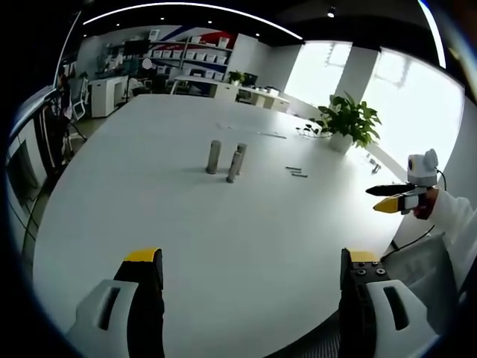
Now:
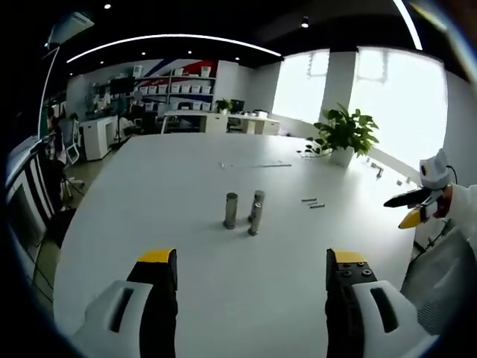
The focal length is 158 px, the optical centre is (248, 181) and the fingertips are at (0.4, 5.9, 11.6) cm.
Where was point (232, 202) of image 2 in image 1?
[215, 148]
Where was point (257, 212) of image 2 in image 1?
[236, 159]
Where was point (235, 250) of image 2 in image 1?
[209, 191]
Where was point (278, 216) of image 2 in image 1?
[259, 174]
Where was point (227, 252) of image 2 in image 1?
[202, 191]
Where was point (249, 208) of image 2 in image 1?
[230, 158]
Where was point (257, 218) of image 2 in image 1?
[235, 166]
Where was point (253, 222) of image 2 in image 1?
[231, 170]
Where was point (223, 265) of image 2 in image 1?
[195, 200]
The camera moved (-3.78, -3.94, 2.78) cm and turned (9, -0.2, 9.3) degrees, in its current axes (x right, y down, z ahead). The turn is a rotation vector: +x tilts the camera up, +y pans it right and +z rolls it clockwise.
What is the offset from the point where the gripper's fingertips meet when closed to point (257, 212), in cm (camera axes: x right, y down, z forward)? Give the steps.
Same point in image 1: (236, 159)
Lens distortion: small
Without the rotation = (236, 159) rotated by (-9, 0.2, -9.3) degrees = (235, 186)
Disparity in y = 186 - 212 = -26 px
Pixels from centre = 186 - 181 = 5 px
Depth = (focal length * move down - pixels from centre * move ahead) / disparity = (158 * (-3.94) - 5 * 2.78) / (-26) = (-622.52 - 13.9) / (-26) = -636.42 / (-26) = 24.5 cm
Right of the camera = (x - centre x) * depth / focal length = (257 - 248) * 24.5 / 158 = 1.4 cm
Down from the camera = (y - centre y) * depth / focal length = (212 - 181) * 24.5 / 158 = 4.8 cm
From the fingertips = (right, down, depth) - fingertips = (1.4, 4.8, 24.5) - (0.4, 5.9, 11.6) = (1.0, -1.1, 12.9) cm
Is that point where the fingertips would close? no
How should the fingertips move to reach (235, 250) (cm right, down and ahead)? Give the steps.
Same point in image 1: (209, 191)
Lens distortion: too large to triangulate
Estimated depth: about 23.5 cm
Right of the camera: about -2.2 cm
Down from the camera: about 11.0 cm
From the fingertips = (right, down, depth) - fingertips = (-2.2, 11.0, 23.5) - (0.4, 5.9, 11.6) = (-2.6, 5.1, 11.9) cm
Is that point where the fingertips would close? no
